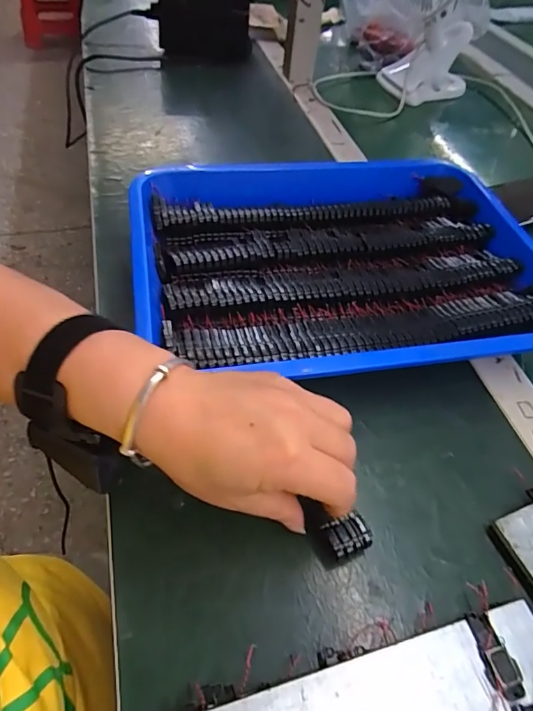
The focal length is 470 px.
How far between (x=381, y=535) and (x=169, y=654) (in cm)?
13.9

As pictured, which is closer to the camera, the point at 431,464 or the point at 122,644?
the point at 122,644

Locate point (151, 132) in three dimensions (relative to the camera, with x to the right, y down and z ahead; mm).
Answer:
(-145, -280, 581)

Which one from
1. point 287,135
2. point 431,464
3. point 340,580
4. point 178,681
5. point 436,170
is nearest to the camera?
point 178,681

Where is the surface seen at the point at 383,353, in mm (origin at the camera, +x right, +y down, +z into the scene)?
(82, -2, 334)

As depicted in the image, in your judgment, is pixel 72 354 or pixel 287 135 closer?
pixel 72 354

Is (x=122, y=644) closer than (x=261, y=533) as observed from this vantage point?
Yes

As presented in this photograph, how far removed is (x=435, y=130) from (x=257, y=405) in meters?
0.773

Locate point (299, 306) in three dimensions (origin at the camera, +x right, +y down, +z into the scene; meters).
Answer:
(0.027, -0.040, 0.383)

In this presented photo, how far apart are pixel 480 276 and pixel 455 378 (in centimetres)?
10.7

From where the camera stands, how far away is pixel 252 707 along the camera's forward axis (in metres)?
0.228

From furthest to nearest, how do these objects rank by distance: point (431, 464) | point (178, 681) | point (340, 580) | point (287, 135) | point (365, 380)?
point (287, 135) → point (365, 380) → point (431, 464) → point (340, 580) → point (178, 681)

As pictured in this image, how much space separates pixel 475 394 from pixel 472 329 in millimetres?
51

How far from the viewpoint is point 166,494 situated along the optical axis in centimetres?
29.9

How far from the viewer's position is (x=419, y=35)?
2.464ft

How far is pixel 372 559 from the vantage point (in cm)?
29.1

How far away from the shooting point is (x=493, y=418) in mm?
361

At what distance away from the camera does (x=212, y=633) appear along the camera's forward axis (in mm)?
260

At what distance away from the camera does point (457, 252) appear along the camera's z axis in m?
0.452

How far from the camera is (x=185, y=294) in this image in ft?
1.218

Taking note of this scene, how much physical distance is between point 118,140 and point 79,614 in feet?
1.617

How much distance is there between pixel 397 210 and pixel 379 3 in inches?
20.14

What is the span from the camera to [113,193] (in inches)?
19.59
